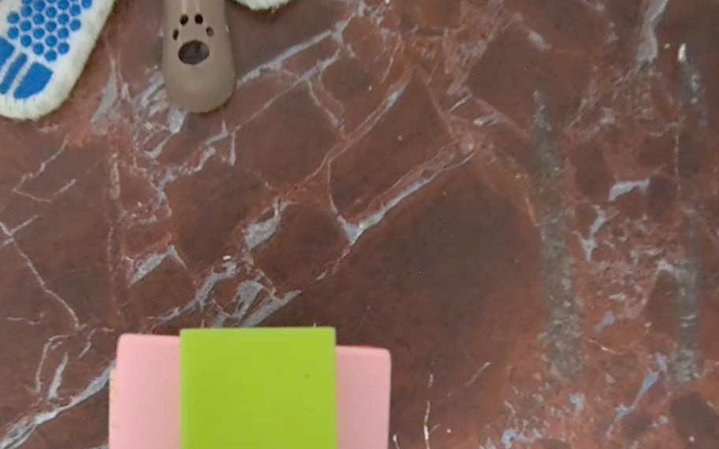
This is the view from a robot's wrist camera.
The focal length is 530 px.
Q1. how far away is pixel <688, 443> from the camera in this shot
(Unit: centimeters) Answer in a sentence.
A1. Pixel <688, 443> appears at a camera distance of 17.9 cm.

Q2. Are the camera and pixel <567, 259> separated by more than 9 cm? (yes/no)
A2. Yes.

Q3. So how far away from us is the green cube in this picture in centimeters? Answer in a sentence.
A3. The green cube sits 9.6 cm from the camera.

